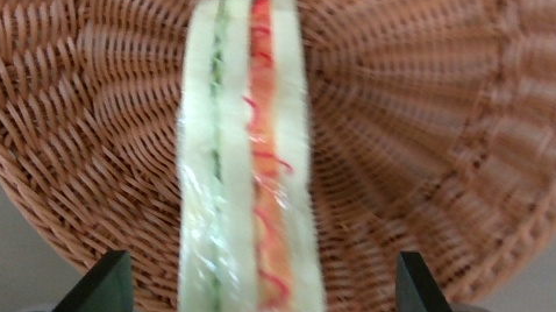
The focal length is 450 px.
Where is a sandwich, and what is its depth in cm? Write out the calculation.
Pixel: (246, 224)
Edges: (181, 188), (308, 187)
Span in pixels = sqrt((308 - 181)^2 + (188 - 187)^2) = 127 px
Actual span: about 4.8 cm
Distance = focal length * actual span / span in pixels = 450 * 4.8 / 127 = 17.0 cm
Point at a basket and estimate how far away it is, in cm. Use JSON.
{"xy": [472, 62], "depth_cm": 22.7}
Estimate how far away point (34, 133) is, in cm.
22.9
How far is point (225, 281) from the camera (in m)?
0.15
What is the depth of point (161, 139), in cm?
25.3
